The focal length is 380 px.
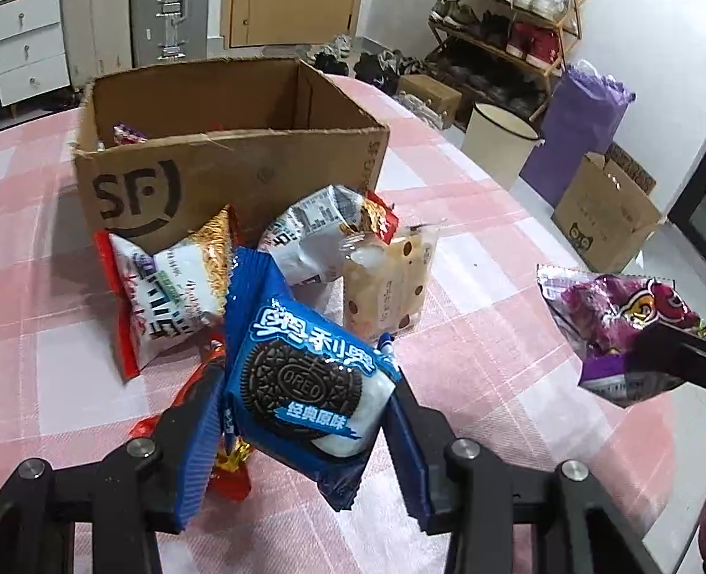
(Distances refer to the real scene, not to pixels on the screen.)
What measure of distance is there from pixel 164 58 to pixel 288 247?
6.569ft

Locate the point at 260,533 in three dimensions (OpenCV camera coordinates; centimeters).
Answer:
(-5.1, 15.1, 19.4)

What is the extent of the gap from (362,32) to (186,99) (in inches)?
113.17

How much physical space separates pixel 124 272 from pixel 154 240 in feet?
0.150

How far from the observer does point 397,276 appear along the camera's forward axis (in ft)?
0.846

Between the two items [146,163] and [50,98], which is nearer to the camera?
[146,163]

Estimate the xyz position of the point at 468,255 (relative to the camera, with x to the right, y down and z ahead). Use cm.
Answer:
(12.6, -3.3, 40.4)

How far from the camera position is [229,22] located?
204.4 cm

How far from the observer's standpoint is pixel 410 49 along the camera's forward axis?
2297 millimetres

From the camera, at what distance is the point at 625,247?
4.071 feet

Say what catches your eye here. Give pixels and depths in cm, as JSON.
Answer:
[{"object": "shoe rack", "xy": [514, 4], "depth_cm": 129.4}, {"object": "cream bin", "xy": [501, 134], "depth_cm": 123.9}, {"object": "tablecloth", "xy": [4, 271], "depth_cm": 25.1}, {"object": "floor carton", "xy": [607, 209], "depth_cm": 127.2}, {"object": "cracker pack", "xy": [389, 284], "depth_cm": 25.8}, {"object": "open cardboard box", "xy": [227, 159], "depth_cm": 24.0}]

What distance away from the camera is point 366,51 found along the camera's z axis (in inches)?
92.52

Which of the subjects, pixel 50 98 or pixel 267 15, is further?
pixel 267 15

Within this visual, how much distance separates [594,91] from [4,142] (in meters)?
1.883

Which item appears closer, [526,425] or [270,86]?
[526,425]

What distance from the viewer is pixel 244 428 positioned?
0.105 metres

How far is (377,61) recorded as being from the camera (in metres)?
2.028

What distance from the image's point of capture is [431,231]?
26.5 centimetres
